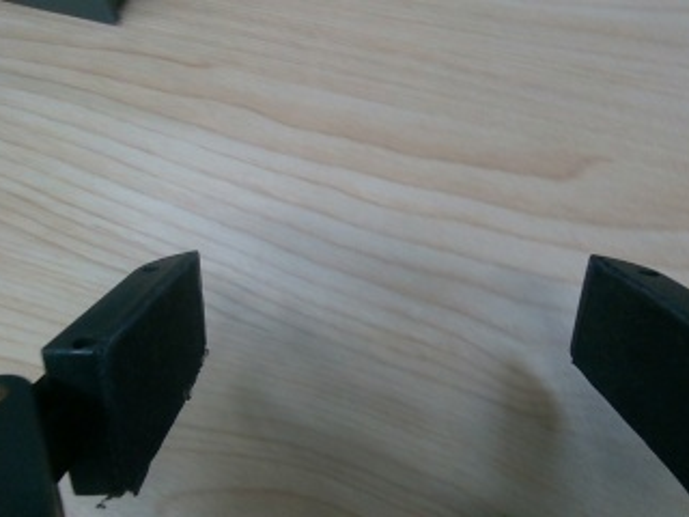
| depth to pixel (132, 218) | 5.5 inches |
| pixel (560, 339) z distance from camera | 4.6 inches |
| estimated depth of pixel (181, 341) | 3.3 inches |
| pixel (151, 59) vs pixel (498, 263) nearer camera | pixel (498, 263) |
| pixel (31, 300) observed depth | 4.9 inches |
| Euclidean pixel (31, 300)–pixel (181, 341) | 2.7 inches |
| depth reading for pixel (237, 253) | 5.2 inches |
